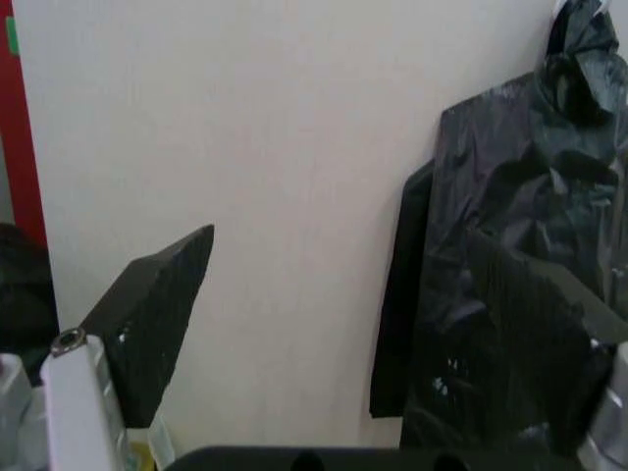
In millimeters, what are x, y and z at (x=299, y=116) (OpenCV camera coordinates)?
(-16, -106, 369)

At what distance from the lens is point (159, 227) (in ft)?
1.329

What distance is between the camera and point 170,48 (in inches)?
13.68

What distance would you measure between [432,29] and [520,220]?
0.579 feet

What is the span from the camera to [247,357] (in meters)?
0.460

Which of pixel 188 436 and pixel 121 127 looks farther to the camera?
pixel 188 436

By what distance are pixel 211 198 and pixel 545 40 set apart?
40.4cm

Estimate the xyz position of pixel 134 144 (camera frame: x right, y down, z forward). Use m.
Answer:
(-0.214, -0.084, 0.376)

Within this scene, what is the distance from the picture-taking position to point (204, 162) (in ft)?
1.256

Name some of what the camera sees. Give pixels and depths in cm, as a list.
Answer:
- bag (510, 190): 32.2 cm

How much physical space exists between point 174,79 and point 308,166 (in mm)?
169

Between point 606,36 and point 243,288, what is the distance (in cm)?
44.6

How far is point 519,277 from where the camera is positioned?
0.306ft

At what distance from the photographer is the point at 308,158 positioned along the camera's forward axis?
38.2 centimetres

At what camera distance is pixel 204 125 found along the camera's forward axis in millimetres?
371

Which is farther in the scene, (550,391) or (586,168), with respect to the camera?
(586,168)

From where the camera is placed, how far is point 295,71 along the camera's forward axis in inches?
13.97
